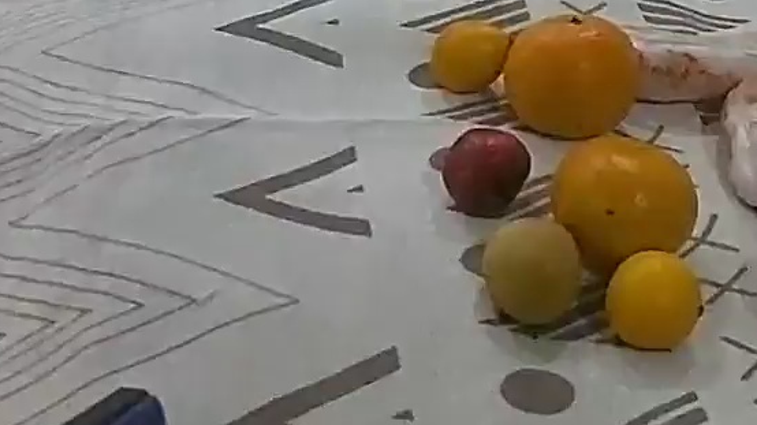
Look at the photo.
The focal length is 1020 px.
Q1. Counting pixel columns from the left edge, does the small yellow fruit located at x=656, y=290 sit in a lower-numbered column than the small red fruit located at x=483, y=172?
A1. No.

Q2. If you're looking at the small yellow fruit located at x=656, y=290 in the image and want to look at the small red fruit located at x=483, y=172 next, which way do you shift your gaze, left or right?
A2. Left.

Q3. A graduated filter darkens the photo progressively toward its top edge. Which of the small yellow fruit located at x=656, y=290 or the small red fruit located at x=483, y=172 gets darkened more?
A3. The small red fruit.

